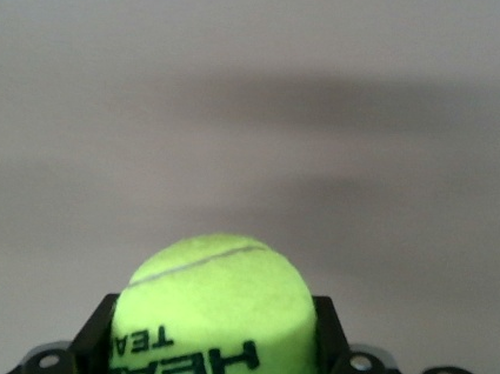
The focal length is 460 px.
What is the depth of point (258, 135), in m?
0.265
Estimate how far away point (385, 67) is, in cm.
25.3
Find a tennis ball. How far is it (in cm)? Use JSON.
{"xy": [213, 352], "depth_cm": 11.8}
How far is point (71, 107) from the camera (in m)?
0.257
